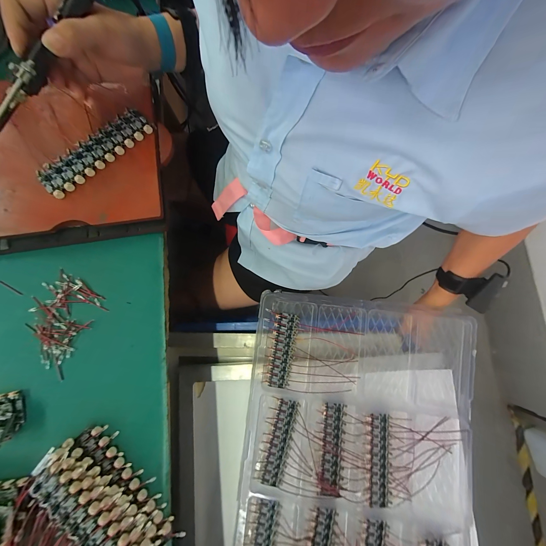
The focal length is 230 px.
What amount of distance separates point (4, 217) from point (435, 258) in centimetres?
108.0

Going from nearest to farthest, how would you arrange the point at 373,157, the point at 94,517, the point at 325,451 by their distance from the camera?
the point at 373,157 < the point at 94,517 < the point at 325,451

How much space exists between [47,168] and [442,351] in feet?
2.291

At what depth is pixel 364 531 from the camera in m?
0.404

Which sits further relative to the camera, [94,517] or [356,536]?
[356,536]

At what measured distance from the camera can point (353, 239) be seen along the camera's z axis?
36.0 centimetres

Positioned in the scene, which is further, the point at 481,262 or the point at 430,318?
the point at 430,318

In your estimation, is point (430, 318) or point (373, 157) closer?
point (373, 157)

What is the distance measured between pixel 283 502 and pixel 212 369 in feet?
0.876

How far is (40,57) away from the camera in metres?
0.216

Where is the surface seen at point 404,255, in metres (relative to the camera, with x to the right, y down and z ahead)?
(0.504, -0.068, 0.885)

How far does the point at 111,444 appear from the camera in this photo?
0.954 feet

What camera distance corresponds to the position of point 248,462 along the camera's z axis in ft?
1.363

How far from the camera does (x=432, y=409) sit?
1.391 ft

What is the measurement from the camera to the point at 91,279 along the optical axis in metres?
0.321

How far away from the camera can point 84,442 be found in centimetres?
28.9

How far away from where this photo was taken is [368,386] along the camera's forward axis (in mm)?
443

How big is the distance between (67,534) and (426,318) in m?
0.602

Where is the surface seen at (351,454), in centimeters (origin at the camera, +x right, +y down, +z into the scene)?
(14.4, 33.2, 42.2)

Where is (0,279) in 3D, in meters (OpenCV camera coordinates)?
(-0.377, 0.009, 0.320)

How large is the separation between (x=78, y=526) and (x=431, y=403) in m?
0.538

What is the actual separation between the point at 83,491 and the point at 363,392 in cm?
42.8

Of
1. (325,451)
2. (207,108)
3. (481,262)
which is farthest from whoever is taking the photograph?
(207,108)
